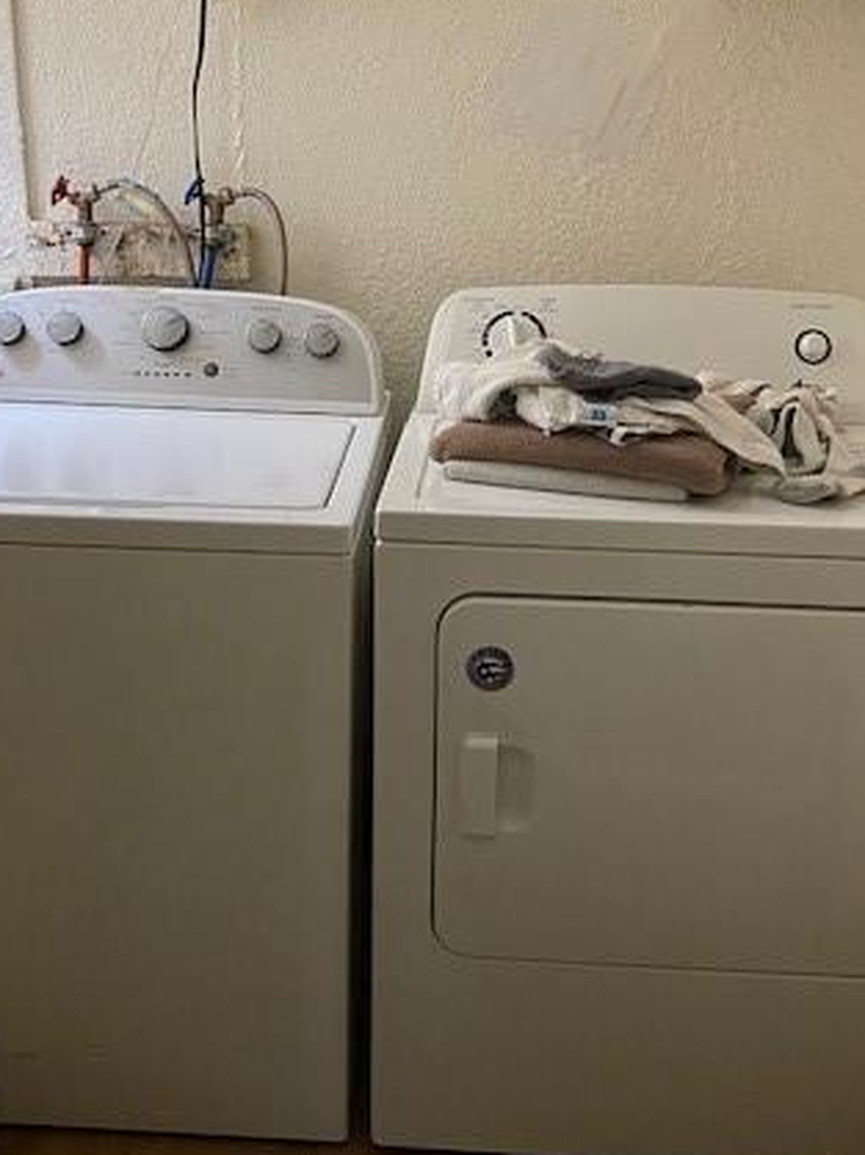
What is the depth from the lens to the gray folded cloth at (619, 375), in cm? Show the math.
Edges: (535, 355), (702, 390)
Actual size parallel to the image plane ≈ 19.3 cm
Size in the image = sqrt((702 - 535)^2 + (390 - 355)^2) = 171 px
Focal length ≈ 1400 px
Distance = focal length * actual size / size in the image = 1400 * 19.3 / 171 = 158.0 cm
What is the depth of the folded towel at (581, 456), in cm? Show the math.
Edges: (431, 444), (732, 473)
Actual size parallel to the image plane ≈ 33.2 cm
Size in the image = sqrt((732 - 431)^2 + (473 - 444)^2) = 302 px
Distance = focal length * actual size / size in the image = 1400 * 33.2 / 302 = 153.9 cm
